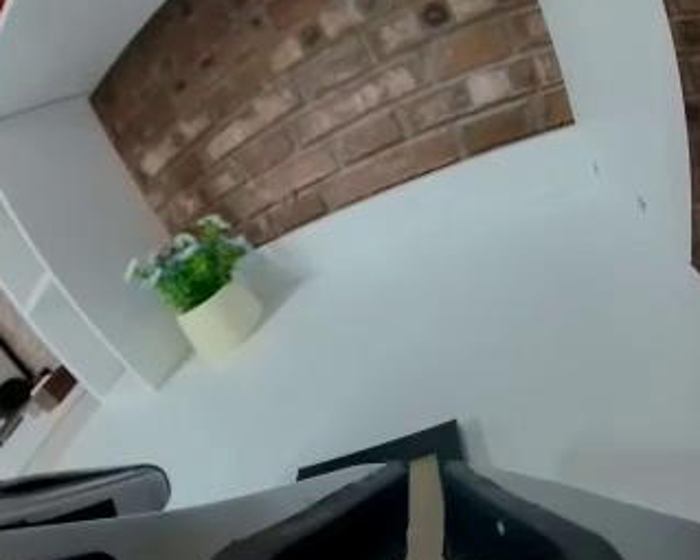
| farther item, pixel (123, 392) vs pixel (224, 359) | Pixel (123, 392). |
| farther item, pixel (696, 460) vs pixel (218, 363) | Pixel (218, 363). |
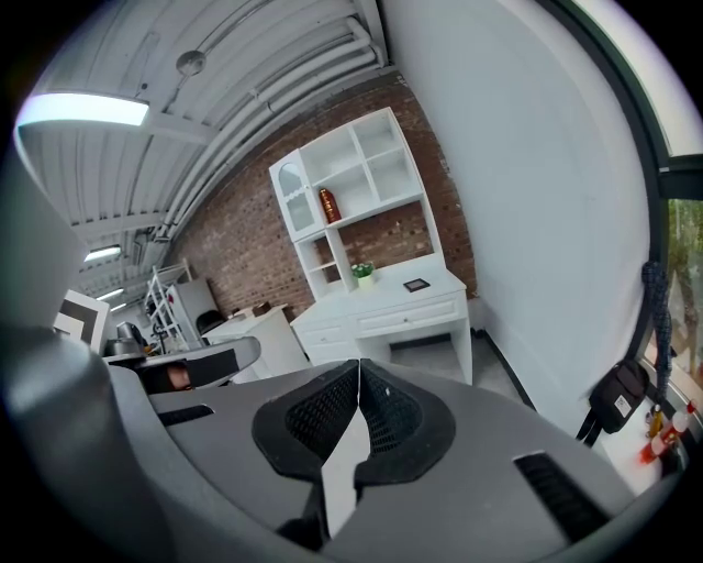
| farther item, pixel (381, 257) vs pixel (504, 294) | Pixel (381, 257). |
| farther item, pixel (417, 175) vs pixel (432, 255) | Pixel (432, 255). |
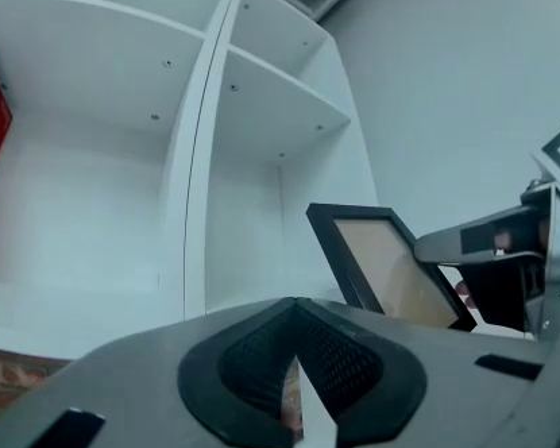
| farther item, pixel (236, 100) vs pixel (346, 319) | Pixel (236, 100). |
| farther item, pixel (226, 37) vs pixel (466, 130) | Pixel (466, 130). |
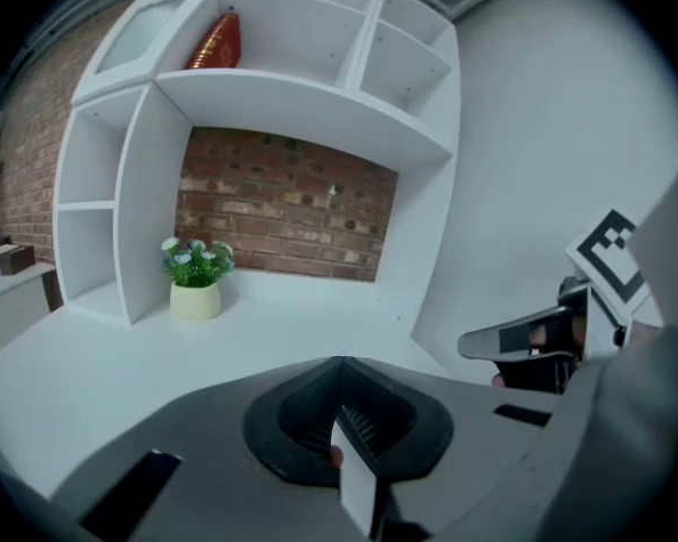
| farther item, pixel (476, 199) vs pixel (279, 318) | Pixel (476, 199). |
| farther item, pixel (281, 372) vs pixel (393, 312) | Pixel (393, 312). |
